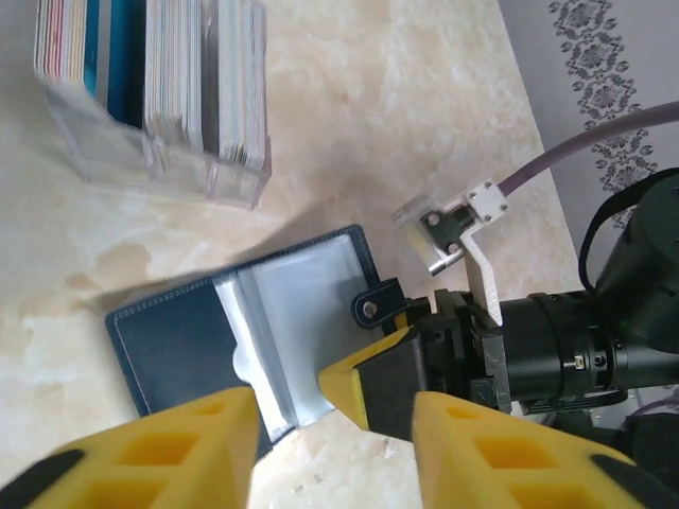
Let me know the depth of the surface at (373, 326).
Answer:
0.245 m
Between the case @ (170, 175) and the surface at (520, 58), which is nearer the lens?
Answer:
the case @ (170, 175)
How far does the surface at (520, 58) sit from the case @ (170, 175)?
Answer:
0.629 m
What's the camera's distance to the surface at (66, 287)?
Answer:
0.186 m
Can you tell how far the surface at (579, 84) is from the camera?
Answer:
0.600 m
